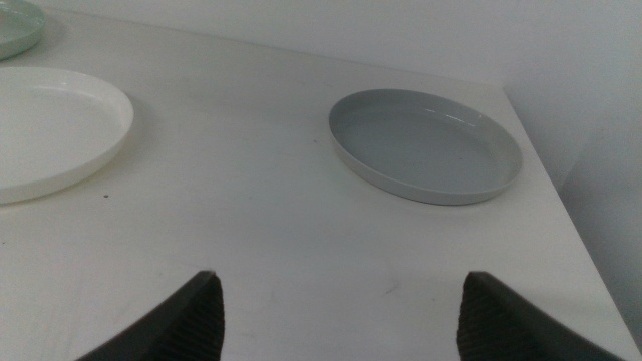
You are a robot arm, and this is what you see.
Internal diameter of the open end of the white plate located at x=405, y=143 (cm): 18
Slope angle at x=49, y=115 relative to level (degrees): 0
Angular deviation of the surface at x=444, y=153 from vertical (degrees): 90
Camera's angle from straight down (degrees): 55
